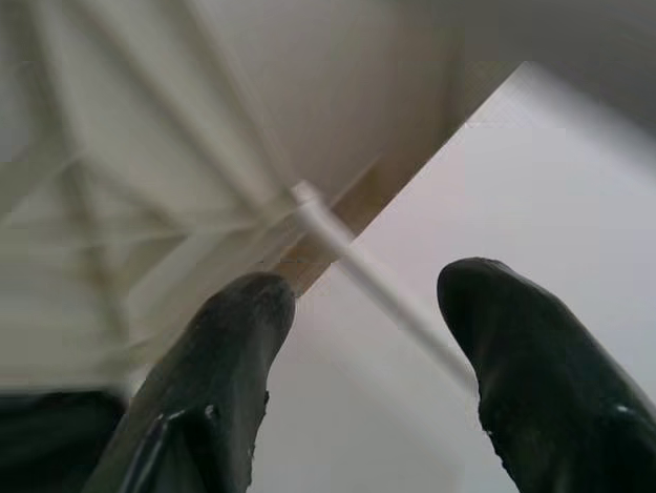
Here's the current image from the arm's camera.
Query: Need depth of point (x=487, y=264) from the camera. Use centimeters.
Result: Roughly 9.2 cm.
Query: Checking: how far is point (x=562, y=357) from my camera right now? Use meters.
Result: Roughly 0.062 m.
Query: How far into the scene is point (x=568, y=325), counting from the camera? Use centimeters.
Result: Roughly 6.7 cm.
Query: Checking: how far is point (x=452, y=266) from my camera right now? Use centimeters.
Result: Roughly 10.6 cm.
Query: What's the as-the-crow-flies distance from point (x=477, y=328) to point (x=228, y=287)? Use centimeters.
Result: Roughly 5.0 cm.
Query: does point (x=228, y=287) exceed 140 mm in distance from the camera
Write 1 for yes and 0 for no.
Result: 0
